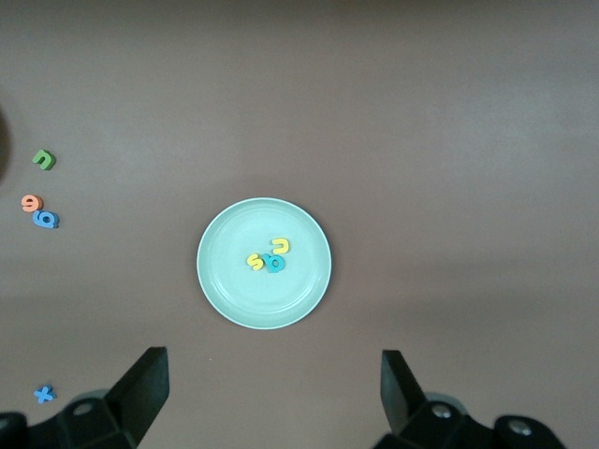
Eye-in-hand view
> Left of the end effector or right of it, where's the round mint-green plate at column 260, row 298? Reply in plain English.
With respect to the fingers, the round mint-green plate at column 260, row 298 is located on the left.
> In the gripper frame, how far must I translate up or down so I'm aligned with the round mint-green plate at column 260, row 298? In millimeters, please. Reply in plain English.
The up/down move of the end effector in its own frame that lines it up with the round mint-green plate at column 260, row 298 is 99 millimeters down.
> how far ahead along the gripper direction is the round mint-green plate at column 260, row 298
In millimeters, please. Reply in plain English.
In the gripper's forward direction, the gap from the tips to the round mint-green plate at column 260, row 298 measures 391 millimeters.
